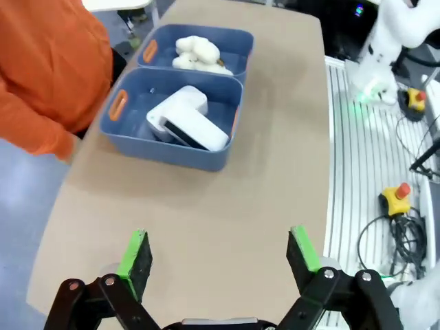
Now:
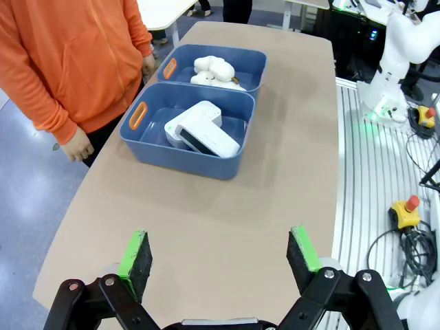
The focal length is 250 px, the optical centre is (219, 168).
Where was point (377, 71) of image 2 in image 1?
[367, 51]
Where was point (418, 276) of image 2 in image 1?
[408, 264]
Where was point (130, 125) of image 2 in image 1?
[111, 116]
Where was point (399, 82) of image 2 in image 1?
[391, 64]
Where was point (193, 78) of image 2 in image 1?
[175, 60]
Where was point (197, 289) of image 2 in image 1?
[190, 288]
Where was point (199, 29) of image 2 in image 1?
[180, 6]
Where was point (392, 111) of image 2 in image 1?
[382, 92]
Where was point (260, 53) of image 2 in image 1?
[246, 33]
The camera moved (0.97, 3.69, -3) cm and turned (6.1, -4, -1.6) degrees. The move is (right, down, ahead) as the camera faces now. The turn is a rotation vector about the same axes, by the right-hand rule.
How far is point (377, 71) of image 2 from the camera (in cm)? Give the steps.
Same point in image 1: (367, 51)
Lens distortion: too large to triangulate
Depth ≈ 76.4 cm
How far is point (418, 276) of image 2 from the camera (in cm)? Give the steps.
Same point in image 1: (408, 264)
Lens distortion: too large to triangulate
Depth ≈ 49.0 cm
